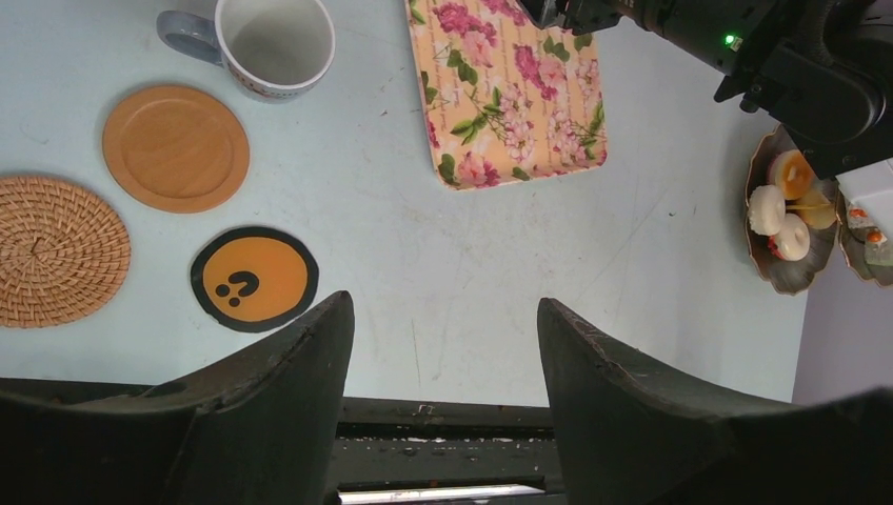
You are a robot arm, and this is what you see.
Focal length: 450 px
A stop to keep the mug from being dragged toward the gripper should go on which side of the mug, right or left, in the camera's view?
(A) right
(B) left
Answer: A
Of the two sideways gaps around the wooden coaster seen at (175, 141), is the gap to the left border the larger one?
(A) no
(B) yes
Answer: A
